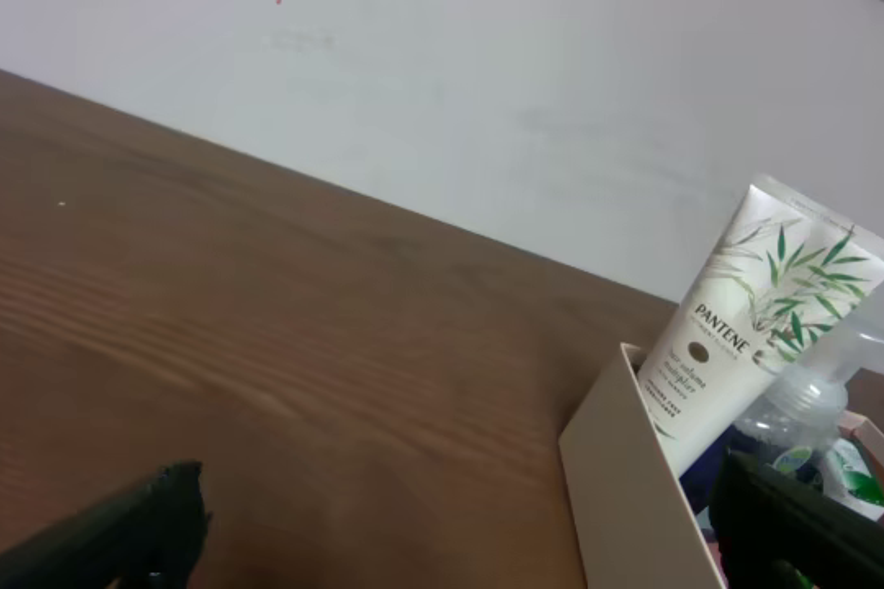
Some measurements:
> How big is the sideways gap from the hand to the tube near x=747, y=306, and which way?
5.6 inches to the right, more or less.
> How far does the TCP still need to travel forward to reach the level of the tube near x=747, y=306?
Approx. 6.1 inches.
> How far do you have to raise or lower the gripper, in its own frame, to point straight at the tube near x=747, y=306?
Move 1.7 inches down.
